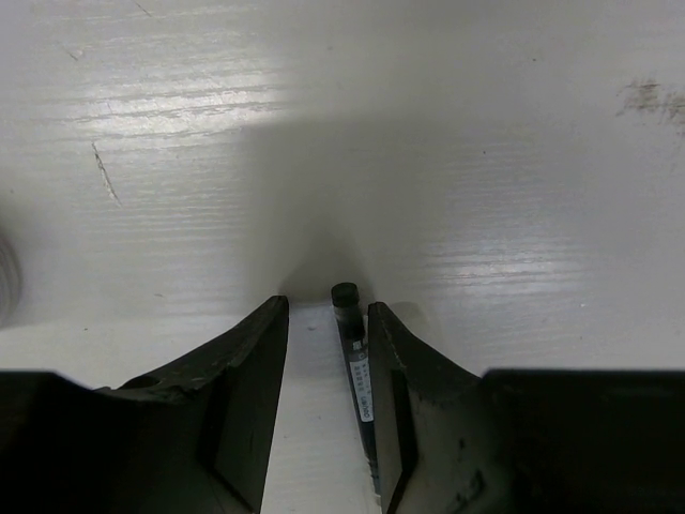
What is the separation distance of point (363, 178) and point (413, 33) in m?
0.043

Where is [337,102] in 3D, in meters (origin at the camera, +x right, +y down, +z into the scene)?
(-0.001, -0.047, 0.123)

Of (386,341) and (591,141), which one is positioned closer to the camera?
(386,341)

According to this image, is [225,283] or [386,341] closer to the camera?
[386,341]

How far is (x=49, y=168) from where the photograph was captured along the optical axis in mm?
127

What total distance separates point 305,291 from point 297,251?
16mm

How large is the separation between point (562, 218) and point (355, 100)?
3.17 inches

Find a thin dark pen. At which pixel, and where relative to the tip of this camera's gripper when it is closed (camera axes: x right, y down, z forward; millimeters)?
[355, 359], offset (11, 19, 3)

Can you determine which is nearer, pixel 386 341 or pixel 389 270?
pixel 386 341

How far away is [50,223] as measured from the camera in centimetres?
13.4

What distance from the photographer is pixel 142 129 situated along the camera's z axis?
0.404ft

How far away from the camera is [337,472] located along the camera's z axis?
0.188 metres

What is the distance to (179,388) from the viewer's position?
0.070 m

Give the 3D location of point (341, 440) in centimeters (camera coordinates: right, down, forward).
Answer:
(0.0, 7.7, 18.0)

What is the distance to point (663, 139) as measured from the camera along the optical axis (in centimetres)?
13.3

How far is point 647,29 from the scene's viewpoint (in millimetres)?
119

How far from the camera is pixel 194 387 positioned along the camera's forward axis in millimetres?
70

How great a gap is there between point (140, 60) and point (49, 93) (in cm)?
2.8
